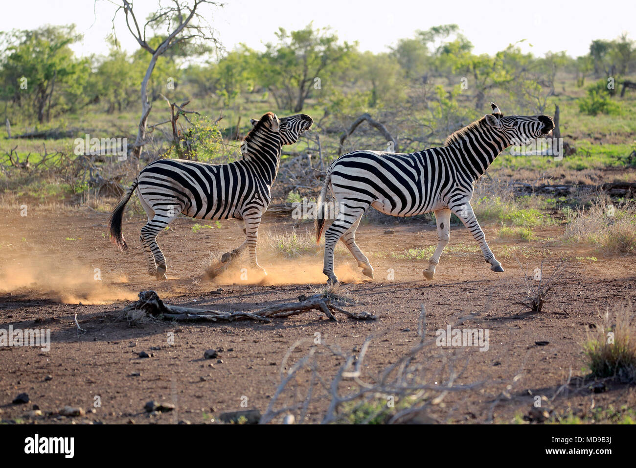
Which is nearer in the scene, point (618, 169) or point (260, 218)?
point (260, 218)

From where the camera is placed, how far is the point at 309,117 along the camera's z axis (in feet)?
28.0

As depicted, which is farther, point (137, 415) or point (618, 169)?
point (618, 169)

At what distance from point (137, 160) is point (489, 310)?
1040cm

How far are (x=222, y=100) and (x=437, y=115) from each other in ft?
45.6

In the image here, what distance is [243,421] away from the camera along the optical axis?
3486mm

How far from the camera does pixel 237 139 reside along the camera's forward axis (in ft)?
45.2

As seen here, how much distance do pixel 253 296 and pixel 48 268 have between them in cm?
360

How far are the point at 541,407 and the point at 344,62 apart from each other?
31.6 meters

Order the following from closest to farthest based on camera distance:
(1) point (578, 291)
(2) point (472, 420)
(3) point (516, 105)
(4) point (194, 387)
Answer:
(2) point (472, 420), (4) point (194, 387), (1) point (578, 291), (3) point (516, 105)

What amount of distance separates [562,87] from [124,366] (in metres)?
43.2

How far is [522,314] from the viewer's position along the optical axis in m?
6.08

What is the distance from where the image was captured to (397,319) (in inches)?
236

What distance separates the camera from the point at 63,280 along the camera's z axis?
7871mm

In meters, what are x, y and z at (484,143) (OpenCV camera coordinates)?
(2.32, -1.26, 8.04)

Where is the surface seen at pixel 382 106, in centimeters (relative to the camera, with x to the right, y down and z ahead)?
(205, -405, 1834)

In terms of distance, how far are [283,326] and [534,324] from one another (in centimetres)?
250

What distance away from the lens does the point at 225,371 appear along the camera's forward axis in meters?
4.58

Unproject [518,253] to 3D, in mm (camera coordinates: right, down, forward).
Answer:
(3216, 318, 9258)

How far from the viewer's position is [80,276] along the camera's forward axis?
26.7ft

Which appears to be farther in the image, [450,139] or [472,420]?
[450,139]

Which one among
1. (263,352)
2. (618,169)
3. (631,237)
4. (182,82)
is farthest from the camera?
(182,82)

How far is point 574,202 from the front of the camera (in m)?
12.8
